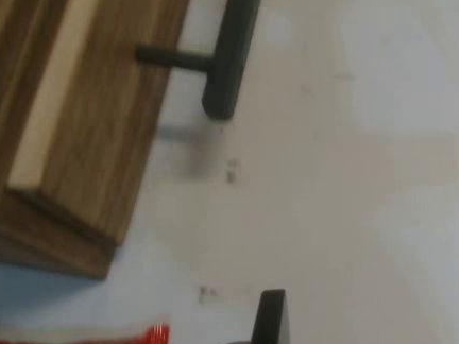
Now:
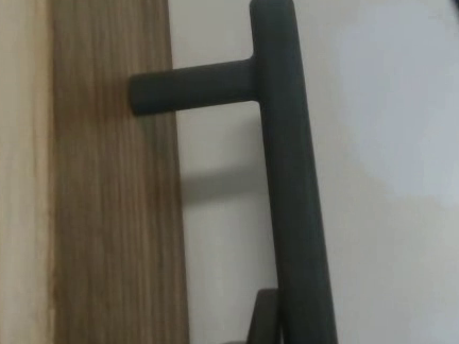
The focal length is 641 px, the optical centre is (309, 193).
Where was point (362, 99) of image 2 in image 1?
out of view
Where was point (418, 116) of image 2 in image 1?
out of view
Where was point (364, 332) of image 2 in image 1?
out of view
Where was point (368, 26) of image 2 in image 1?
out of view
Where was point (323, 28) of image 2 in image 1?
out of view
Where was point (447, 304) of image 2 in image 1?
out of view
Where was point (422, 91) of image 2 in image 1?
out of view
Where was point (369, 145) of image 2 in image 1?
out of view
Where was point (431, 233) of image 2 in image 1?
out of view
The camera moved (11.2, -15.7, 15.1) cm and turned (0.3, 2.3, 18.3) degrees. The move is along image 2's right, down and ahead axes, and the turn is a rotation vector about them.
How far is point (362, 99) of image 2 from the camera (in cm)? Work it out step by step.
Match in image 1: out of view, so can't triangulate
Estimated depth ≈ 26.9 cm
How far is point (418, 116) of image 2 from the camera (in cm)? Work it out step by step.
Match in image 1: out of view, so can't triangulate
Estimated depth ≈ 26.4 cm
